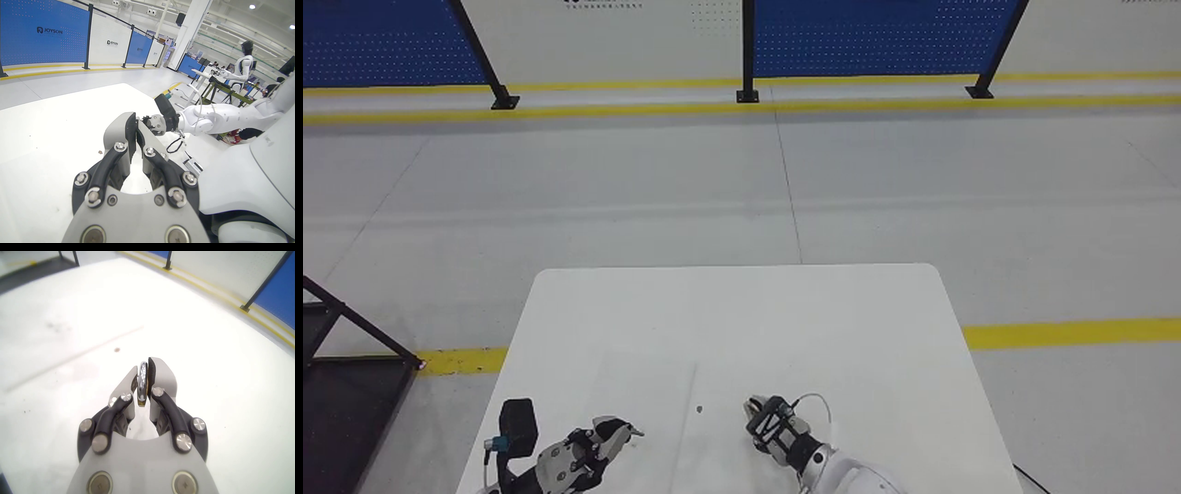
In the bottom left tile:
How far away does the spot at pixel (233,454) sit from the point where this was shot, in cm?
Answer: Roughly 15.6 cm.
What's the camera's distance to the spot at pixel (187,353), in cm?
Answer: It's roughly 24.1 cm from the lens.
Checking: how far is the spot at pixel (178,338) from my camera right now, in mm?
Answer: 260 mm, roughly.
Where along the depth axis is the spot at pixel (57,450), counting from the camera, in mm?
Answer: It's roughly 141 mm from the lens.
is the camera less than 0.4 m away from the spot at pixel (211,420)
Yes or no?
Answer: yes
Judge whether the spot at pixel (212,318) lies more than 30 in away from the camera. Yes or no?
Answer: no
